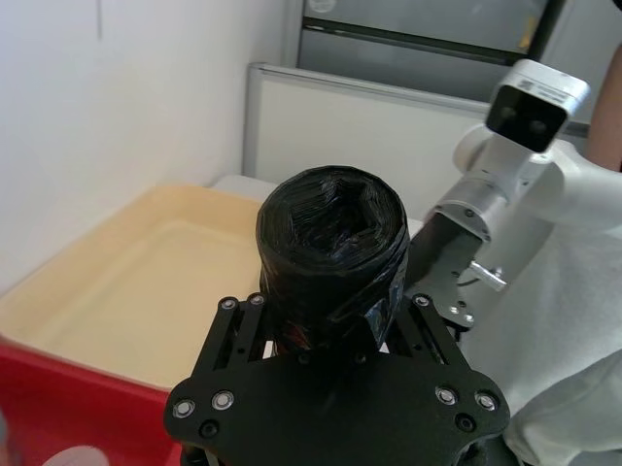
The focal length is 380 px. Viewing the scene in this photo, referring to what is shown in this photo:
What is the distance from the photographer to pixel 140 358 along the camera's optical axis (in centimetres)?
46.6

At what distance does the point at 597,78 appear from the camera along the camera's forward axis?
1.02 m

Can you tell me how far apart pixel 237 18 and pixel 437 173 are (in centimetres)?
61.0

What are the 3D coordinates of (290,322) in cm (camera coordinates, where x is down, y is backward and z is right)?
(3.0, -13.1, -0.7)

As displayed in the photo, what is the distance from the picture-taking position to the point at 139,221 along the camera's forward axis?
0.64 metres

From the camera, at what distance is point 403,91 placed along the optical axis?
92.8 centimetres

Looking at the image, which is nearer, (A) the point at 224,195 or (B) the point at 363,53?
(A) the point at 224,195

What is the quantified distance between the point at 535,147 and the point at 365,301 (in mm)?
181

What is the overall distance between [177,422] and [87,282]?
51.0 cm

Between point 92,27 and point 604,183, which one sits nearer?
point 604,183

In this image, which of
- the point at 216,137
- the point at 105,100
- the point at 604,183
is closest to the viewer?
the point at 604,183

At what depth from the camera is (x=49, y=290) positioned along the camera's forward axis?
0.46m

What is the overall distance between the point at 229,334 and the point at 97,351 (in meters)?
0.41

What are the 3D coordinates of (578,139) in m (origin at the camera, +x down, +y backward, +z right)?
(-0.221, -0.882, 0.626)

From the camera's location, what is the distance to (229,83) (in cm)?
84.6

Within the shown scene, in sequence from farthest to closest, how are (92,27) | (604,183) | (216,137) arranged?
(216,137), (92,27), (604,183)

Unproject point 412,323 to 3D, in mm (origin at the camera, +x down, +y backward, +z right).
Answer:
(34, -145, 39)

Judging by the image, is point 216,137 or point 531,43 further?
point 531,43

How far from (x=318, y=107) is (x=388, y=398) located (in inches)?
37.13

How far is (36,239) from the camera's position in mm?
440

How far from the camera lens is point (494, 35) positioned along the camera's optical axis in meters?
1.08

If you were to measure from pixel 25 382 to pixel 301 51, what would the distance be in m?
1.10

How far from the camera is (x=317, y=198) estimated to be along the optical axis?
5.14 inches
